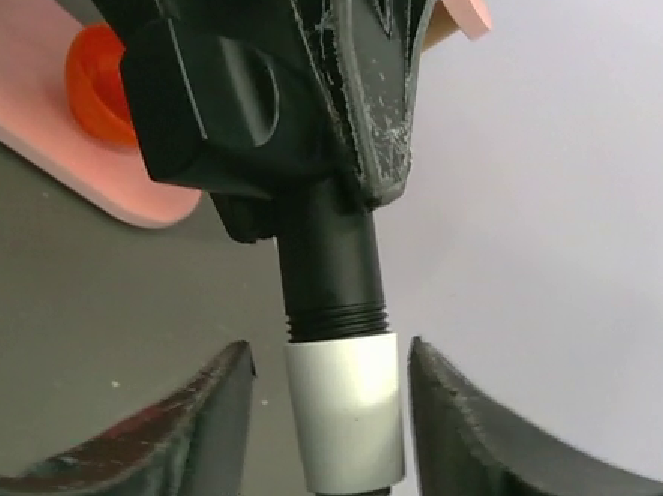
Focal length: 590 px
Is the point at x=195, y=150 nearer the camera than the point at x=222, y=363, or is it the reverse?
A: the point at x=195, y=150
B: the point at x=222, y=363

A

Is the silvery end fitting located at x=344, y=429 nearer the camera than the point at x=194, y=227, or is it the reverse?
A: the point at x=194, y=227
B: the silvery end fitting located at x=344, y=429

B

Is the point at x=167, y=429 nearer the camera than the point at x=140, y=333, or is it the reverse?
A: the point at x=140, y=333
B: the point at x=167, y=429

B

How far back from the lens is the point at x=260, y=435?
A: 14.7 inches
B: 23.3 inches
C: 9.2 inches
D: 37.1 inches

B

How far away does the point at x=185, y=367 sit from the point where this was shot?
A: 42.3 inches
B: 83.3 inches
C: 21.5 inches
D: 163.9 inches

C

